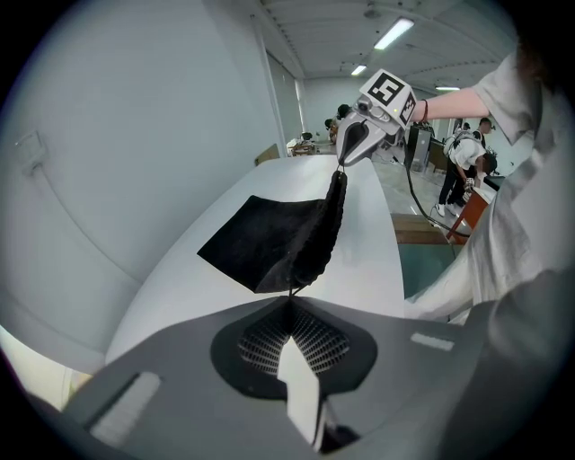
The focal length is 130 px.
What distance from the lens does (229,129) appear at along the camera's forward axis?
0.72 meters

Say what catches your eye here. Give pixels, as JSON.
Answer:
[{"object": "drawstring", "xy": [290, 289]}]

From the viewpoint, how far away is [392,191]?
2.02 m

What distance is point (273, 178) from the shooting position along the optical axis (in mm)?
562

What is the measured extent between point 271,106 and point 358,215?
1.76 metres

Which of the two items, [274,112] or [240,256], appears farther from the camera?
[274,112]

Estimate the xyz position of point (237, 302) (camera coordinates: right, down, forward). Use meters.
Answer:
(-0.095, 0.140, 0.223)

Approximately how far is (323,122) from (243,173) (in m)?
4.53

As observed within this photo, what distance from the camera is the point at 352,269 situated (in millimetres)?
230

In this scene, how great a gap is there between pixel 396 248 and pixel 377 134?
0.23 m

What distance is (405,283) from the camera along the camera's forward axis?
0.82m

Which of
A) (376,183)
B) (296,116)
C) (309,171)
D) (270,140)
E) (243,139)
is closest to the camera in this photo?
(376,183)

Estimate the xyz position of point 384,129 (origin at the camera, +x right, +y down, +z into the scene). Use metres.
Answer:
(0.182, -0.186, 0.191)

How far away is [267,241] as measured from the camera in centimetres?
30.9

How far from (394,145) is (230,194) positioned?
57.0cm

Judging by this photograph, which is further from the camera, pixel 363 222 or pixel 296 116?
pixel 296 116

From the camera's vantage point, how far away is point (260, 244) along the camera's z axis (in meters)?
0.30

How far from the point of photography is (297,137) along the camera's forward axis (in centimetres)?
357.0
